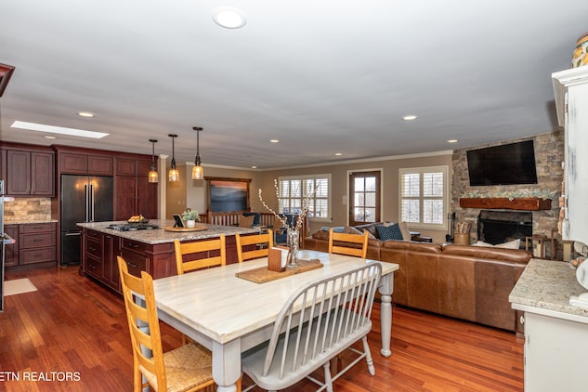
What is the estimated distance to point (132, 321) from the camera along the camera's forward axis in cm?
157

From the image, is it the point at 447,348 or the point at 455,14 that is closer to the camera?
the point at 455,14

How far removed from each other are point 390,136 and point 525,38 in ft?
9.98

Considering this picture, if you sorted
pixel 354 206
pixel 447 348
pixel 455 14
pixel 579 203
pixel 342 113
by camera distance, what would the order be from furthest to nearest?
1. pixel 354 206
2. pixel 342 113
3. pixel 447 348
4. pixel 455 14
5. pixel 579 203

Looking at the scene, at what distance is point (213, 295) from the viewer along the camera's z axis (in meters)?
1.75

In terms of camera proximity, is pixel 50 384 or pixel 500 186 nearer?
pixel 50 384

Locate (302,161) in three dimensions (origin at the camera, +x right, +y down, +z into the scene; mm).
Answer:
(220, -917, 8307)

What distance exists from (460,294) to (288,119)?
2.72 metres

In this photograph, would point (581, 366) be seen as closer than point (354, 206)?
Yes

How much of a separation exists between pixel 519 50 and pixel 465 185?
15.5ft

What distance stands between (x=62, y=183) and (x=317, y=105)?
16.7 feet

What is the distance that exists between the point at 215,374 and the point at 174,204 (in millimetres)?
8539

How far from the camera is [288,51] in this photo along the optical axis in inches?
82.3

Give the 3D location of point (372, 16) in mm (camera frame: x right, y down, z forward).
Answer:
(421, -958, 1683)

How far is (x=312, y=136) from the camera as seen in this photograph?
492 centimetres

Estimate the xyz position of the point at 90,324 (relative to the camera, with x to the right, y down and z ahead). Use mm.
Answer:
(-2089, 1322, 3231)

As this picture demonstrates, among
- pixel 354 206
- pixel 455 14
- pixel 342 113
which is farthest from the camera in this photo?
pixel 354 206

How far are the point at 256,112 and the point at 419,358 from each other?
9.39 feet

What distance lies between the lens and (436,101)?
10.5ft

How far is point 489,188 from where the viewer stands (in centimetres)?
597

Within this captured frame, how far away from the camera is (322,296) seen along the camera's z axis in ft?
5.54

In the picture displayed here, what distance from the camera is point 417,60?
2.24 m

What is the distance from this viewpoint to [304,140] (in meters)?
5.33
